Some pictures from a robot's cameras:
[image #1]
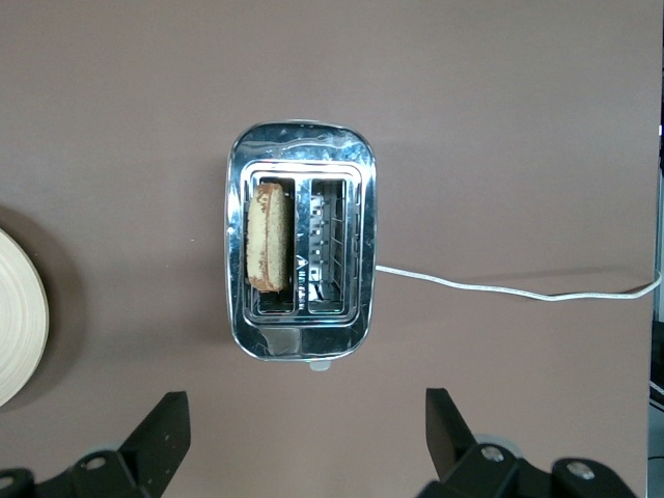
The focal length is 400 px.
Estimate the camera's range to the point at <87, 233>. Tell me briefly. The depth is 551 mm.
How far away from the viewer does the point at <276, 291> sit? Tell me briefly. Its depth is about 409 mm.
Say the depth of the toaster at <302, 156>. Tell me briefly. Somewhere near 399 mm.
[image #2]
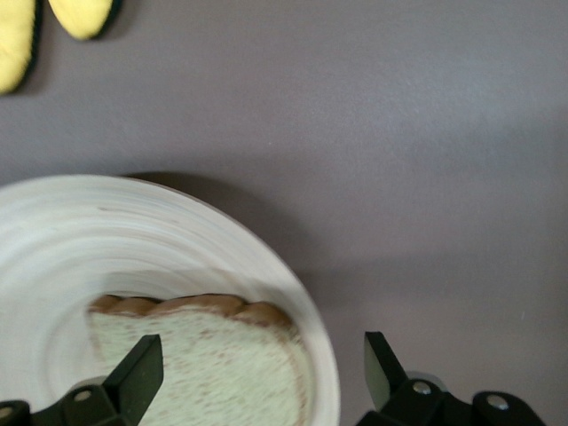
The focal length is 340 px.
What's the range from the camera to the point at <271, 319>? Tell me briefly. The point at <271, 319> sits about 204 mm away.
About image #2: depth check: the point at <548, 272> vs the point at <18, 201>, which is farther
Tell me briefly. Farther: the point at <548, 272>
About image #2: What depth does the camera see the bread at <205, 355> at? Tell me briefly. It's roughly 214 mm from the lens.
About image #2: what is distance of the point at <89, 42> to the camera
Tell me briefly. 218 mm or so.
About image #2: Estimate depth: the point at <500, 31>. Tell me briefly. The depth is 213 mm.
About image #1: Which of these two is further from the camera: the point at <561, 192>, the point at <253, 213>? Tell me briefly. The point at <561, 192> is the more distant one.
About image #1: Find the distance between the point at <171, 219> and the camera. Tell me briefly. I'd say 562 mm.
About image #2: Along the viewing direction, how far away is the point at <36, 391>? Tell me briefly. I'd estimate 244 mm.
